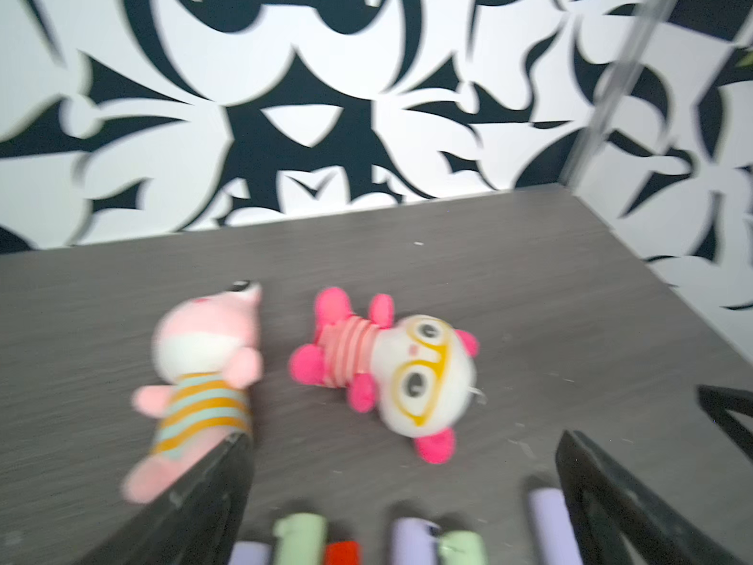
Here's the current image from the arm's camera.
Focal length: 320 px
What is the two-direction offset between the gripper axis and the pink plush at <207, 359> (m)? 0.188 m to the left, then 0.127 m down
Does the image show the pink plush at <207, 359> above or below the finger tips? above
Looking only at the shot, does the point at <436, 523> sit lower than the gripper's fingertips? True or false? true
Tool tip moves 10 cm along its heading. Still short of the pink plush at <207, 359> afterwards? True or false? true
